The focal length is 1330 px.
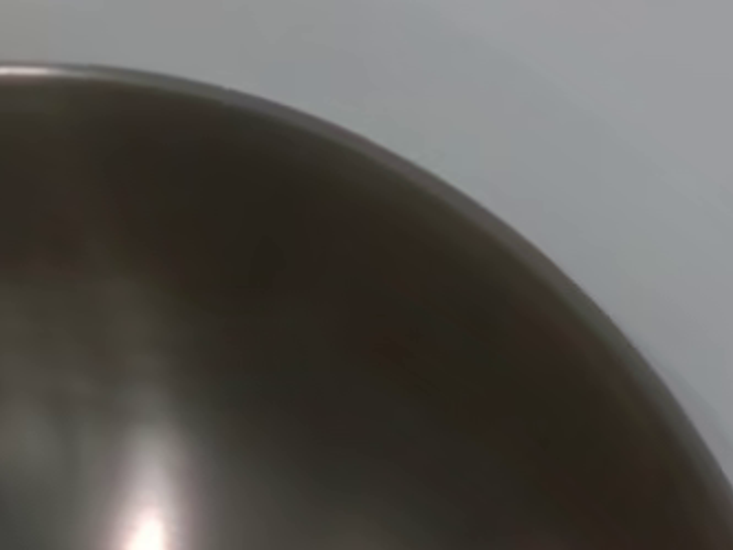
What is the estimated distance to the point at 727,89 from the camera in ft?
1.016

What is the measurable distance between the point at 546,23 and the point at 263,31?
0.068m

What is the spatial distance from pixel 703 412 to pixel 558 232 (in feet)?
0.164

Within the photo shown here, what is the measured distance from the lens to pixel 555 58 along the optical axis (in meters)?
0.314

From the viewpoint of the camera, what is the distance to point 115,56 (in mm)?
314

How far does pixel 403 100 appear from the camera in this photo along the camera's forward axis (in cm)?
30.8

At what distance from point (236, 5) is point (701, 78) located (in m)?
0.112

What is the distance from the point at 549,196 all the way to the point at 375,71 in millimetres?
52

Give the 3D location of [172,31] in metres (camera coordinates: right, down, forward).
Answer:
(-0.046, -0.058, 0.318)

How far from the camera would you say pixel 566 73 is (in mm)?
312

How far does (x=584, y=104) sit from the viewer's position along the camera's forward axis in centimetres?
30.8

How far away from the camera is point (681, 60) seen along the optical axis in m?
0.314

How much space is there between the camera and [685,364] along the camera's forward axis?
0.905 ft

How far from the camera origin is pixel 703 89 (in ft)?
1.016

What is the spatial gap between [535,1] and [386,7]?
0.037m

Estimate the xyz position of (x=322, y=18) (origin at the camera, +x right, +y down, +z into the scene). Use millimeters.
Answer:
(-11, -62, 320)

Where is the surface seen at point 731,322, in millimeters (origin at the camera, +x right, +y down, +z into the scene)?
(77, 10, 281)
